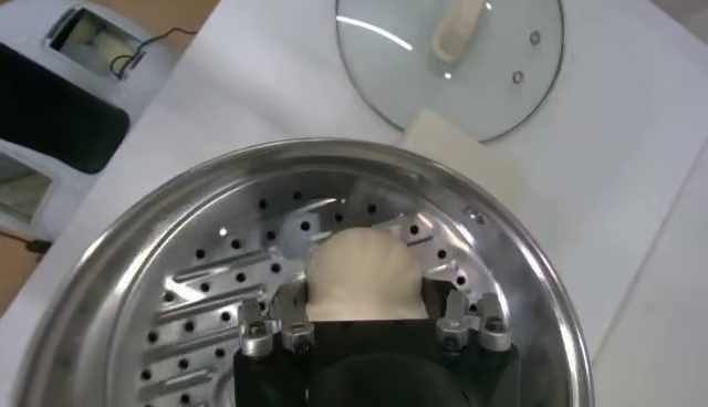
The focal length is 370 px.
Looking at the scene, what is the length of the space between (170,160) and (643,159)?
553 millimetres

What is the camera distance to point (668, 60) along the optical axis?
462mm

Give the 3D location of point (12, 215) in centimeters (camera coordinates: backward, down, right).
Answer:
(-85.9, 1.7, -81.4)

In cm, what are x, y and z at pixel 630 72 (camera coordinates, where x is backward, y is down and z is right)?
(-45.6, -17.0, 34.1)

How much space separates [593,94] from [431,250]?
0.336 metres

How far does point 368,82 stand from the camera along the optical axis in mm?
410

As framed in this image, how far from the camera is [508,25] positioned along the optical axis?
17.33 inches

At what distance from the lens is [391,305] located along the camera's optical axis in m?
0.226

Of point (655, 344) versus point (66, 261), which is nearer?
point (66, 261)

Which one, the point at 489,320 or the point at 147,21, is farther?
the point at 147,21

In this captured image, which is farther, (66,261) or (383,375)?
(66,261)

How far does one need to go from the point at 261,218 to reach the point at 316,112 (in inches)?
6.99

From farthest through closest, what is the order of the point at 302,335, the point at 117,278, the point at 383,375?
the point at 117,278 → the point at 302,335 → the point at 383,375

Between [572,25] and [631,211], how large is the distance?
0.239 meters

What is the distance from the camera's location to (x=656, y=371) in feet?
1.442

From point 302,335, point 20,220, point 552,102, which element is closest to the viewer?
point 302,335

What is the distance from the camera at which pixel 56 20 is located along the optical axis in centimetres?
86.0

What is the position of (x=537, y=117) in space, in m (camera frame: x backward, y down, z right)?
(-0.432, -0.106, 0.212)

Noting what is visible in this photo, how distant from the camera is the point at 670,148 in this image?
1.489 ft

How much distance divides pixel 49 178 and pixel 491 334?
41.98 inches

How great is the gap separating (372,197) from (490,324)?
141 millimetres

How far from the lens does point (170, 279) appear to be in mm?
268

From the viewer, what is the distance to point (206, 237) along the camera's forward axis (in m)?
0.271
